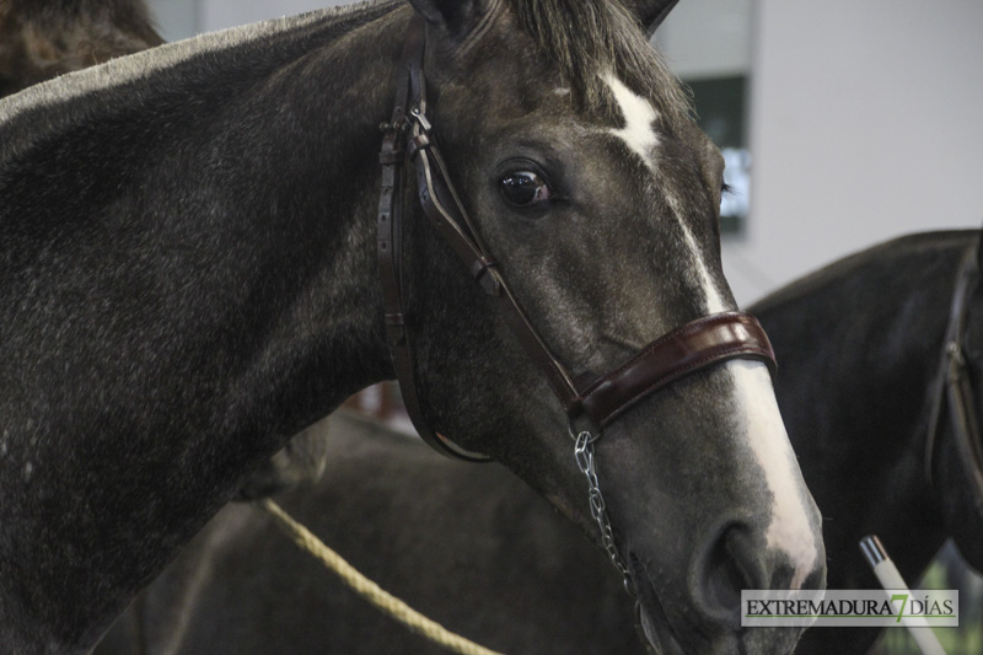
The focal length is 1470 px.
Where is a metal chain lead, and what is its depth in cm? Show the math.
Pixel: (599, 504)
Endpoints: (578, 434), (632, 595)
Apparent span = √((632 - 578)² + (595 - 434)²) = 170 px
Physical span ≈ 15.0 cm
Distance from the camera = focal length × physical span / apparent span = 1470 × 15.0 / 170 = 129.7 cm
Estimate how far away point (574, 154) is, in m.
1.298
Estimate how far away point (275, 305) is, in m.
1.417
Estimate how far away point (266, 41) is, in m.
1.475
